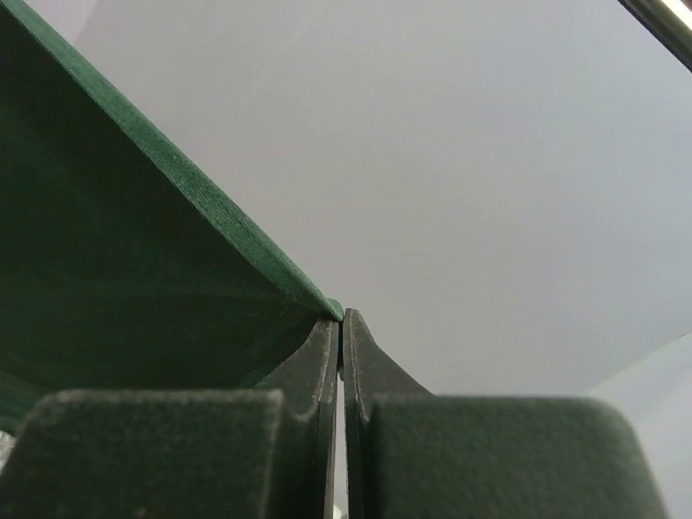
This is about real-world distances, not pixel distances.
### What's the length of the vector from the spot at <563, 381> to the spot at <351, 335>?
761 mm

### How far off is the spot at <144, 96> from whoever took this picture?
893 mm

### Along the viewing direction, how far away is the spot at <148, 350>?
181 mm

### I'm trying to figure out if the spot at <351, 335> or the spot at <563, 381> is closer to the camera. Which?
The spot at <351, 335>

